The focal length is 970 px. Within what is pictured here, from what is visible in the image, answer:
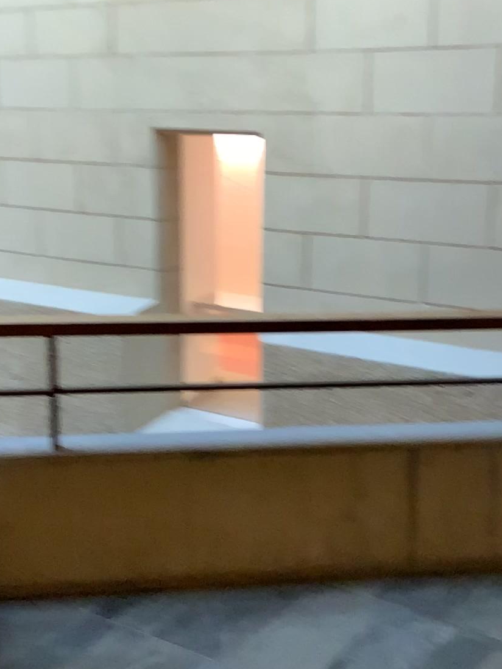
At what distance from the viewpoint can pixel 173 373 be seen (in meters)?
3.32

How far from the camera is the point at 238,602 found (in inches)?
127

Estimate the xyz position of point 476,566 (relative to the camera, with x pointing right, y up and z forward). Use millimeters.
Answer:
(815, -840, 3488)

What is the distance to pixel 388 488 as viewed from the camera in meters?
3.40

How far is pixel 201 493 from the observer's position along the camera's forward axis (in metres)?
3.32

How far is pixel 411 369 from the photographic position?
11.2 ft

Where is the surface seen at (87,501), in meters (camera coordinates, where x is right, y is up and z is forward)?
(-0.55, -0.56, 3.28)

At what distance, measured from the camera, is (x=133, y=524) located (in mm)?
3320

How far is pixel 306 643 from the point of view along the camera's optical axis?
2.95 meters

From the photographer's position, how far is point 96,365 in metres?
3.27

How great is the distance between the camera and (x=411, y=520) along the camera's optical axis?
135 inches
